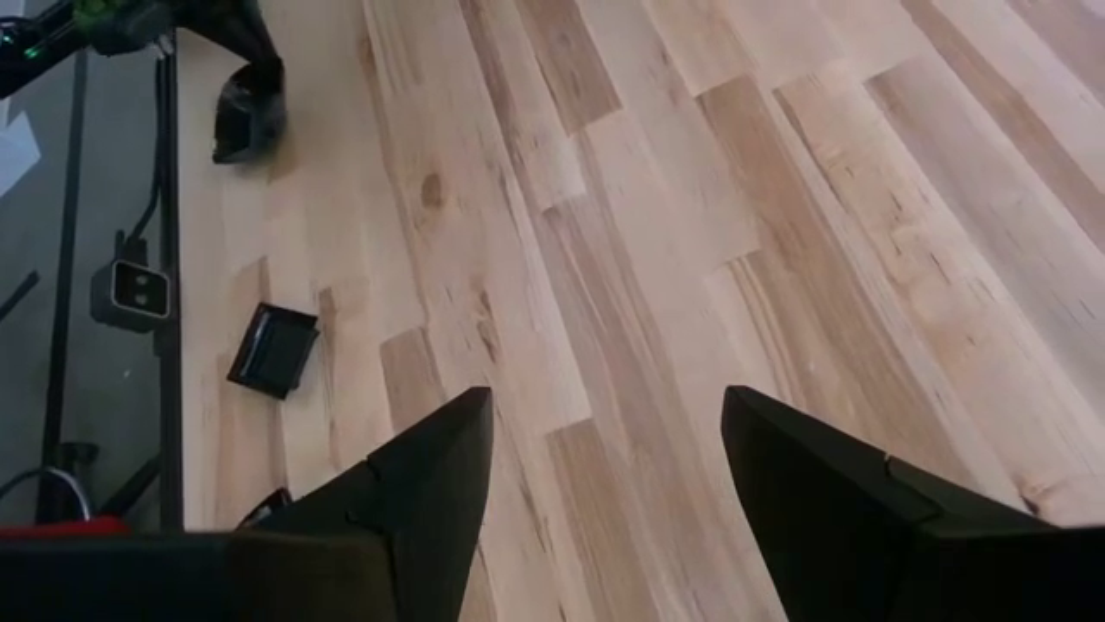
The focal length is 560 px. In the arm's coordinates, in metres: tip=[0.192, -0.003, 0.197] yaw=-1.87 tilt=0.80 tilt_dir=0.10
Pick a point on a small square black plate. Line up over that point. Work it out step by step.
Small square black plate: at (282, 334)
Spot straight below the gripper: (732, 478)
Offset right in the picture ≈ -0.305 m
Offset up in the picture ≈ 0.105 m
Picture right, in the arm's axes = (cos(yaw), sin(yaw)) = (cos(-1.87), sin(-1.87)) = (-0.295, -0.956)
Picture up, in the arm's axes = (-sin(yaw), cos(yaw)) = (0.956, -0.295)
Move = offset right · picture right + offset up · picture up = -0.305 · (-0.295, -0.956) + 0.105 · (0.956, -0.295) = (0.190, 0.261) m
New position = tip + move = (0.192, -0.003) + (0.190, 0.261) = (0.382, 0.258) m
Length of the move = √(0.190² + 0.261²) = 0.323 m
Lined up already (within 0.02 m)? 0.323 ≥ 0.02, so no
